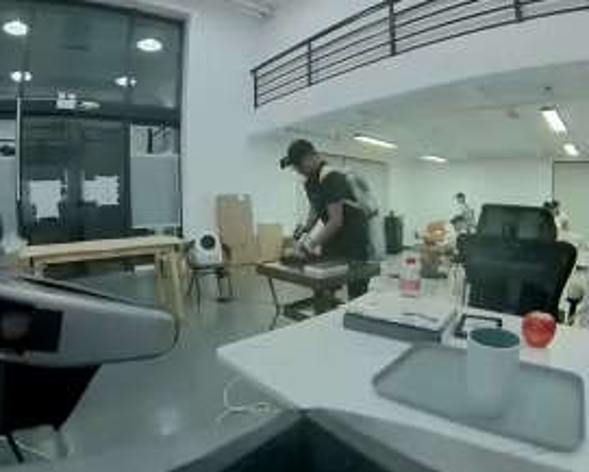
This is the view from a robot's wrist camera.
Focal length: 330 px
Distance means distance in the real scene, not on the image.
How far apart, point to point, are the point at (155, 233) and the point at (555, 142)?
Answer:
About 6.86 metres apart.
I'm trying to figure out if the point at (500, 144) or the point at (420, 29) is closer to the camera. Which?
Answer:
The nearer one is the point at (420, 29).
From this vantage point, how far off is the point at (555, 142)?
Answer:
That's 4.43 metres.
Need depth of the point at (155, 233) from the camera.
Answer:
Roughly 5.44 metres.
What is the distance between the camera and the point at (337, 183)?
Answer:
It's roughly 2.24 metres from the lens.
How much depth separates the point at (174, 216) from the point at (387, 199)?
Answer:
Roughly 1.42 metres.
